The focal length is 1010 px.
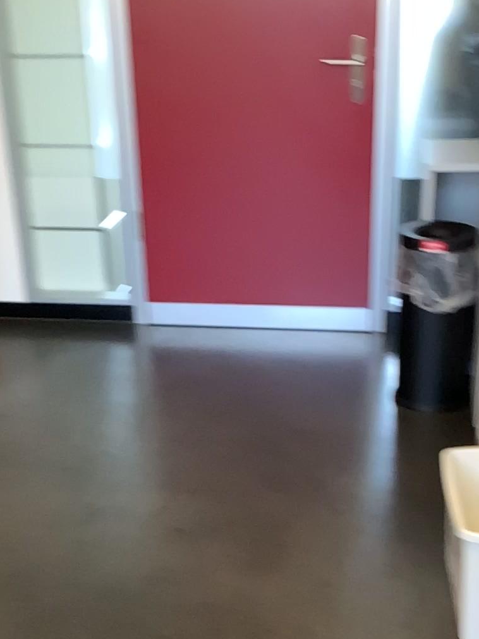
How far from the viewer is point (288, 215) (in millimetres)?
4064

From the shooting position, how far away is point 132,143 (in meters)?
4.06

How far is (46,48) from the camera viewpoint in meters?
4.06

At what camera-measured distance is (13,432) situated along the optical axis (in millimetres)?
3381

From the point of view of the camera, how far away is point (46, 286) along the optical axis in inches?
174

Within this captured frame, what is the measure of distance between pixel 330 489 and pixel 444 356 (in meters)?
0.68

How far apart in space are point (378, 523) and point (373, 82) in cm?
177

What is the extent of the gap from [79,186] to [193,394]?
1161 mm

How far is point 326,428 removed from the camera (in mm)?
3376

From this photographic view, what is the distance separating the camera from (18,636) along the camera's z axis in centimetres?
237

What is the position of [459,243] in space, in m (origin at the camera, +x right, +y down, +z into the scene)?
(0.71, -0.25, 3.30)

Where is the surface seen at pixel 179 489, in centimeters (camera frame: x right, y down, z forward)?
(-18, 51, 302)

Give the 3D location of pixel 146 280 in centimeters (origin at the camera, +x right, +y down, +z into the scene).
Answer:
(-39, -16, 426)

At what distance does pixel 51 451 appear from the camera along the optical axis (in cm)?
325

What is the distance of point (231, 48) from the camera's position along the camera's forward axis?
3.87 meters
